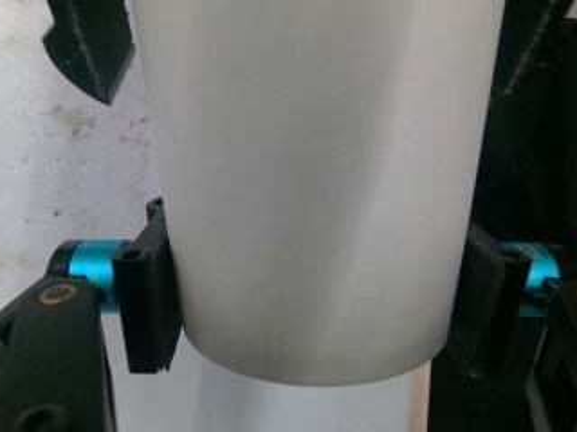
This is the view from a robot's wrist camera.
Comparing pixel (220, 238) and pixel (9, 29), the more distant object is pixel (9, 29).
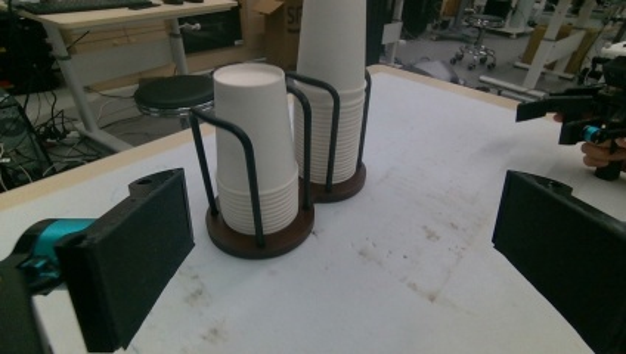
Comparing pixel (254, 242) and pixel (442, 64), the more distant object is pixel (442, 64).
